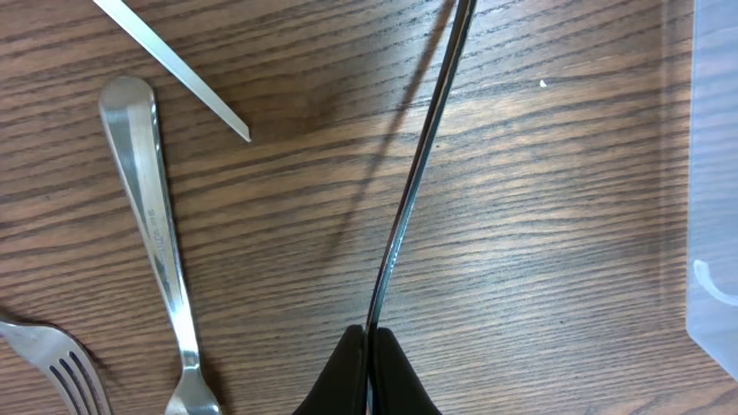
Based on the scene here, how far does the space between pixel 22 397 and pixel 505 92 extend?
249mm

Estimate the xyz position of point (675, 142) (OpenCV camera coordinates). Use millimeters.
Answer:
(113, -25, 137)

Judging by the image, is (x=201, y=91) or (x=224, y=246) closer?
(x=201, y=91)

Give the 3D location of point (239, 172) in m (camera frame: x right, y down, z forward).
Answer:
(-0.048, -0.013, 0.138)

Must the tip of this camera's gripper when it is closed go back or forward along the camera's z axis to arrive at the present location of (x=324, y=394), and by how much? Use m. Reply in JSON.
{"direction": "back", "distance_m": 0.034}

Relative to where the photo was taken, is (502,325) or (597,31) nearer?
(597,31)

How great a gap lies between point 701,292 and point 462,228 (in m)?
0.112

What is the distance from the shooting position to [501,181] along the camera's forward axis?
5.55 inches

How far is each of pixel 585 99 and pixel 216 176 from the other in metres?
0.135

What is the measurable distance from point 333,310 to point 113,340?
99 millimetres

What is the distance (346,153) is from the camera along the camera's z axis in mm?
136

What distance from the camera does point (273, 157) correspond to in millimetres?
136

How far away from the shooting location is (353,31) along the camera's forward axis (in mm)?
122

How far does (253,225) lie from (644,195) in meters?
0.152

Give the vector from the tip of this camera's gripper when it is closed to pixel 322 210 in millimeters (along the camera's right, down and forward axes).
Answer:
(-17, -33, 48)

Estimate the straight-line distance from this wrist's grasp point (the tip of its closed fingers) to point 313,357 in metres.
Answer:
0.085

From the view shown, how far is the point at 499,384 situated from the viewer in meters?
0.177

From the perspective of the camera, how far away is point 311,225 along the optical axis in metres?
0.146

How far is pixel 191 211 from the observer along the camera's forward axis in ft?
0.468

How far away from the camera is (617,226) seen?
5.86 inches

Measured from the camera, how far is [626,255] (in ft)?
0.504

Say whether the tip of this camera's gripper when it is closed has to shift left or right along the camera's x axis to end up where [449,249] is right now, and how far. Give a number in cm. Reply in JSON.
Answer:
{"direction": "right", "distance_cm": 3.3}

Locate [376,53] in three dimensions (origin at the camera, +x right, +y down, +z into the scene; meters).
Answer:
(0.002, -0.052, 0.124)

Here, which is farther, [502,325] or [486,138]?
[502,325]

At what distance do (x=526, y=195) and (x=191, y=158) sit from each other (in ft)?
0.411
